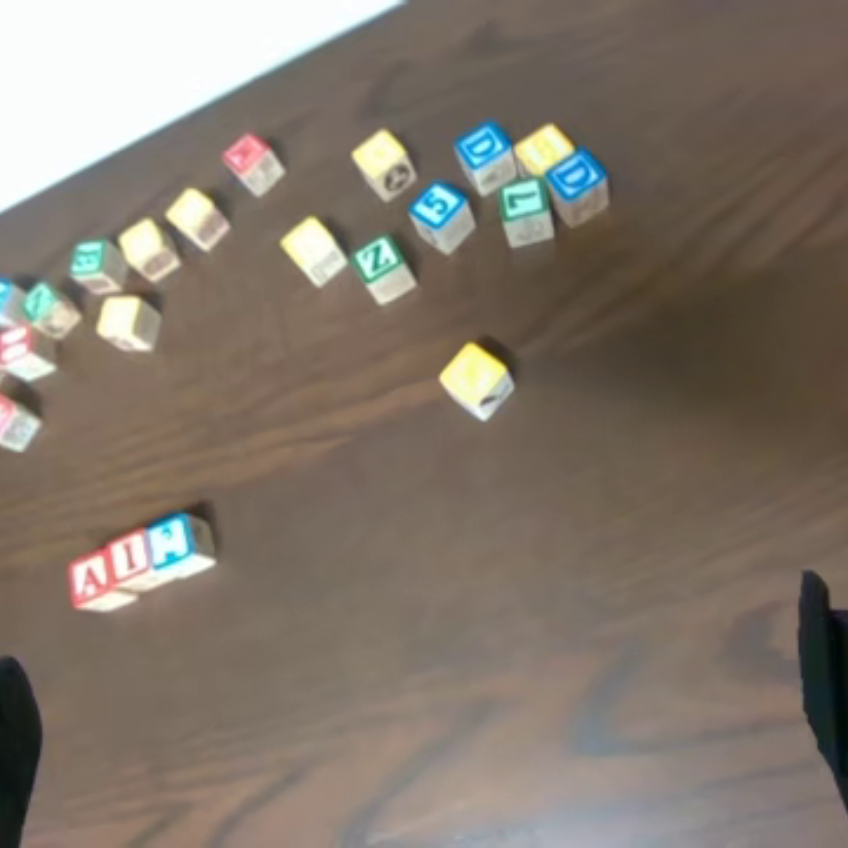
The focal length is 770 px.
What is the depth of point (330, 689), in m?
0.450
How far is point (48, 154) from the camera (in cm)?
65.1
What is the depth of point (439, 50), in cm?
59.6
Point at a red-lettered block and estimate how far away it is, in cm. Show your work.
Position in the image: (90, 580)
Edge pixels: (83, 557), (109, 609)
Apparent size = √((109 − 83)² + (609 − 557)²) = 58 px
Physical size ≈ 3.8 cm
Depth = focal length × physical size ÷ apparent size = 770 × 3.8 ÷ 58 = 50.4 cm
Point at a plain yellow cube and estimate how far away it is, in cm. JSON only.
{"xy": [547, 149], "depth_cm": 50.0}
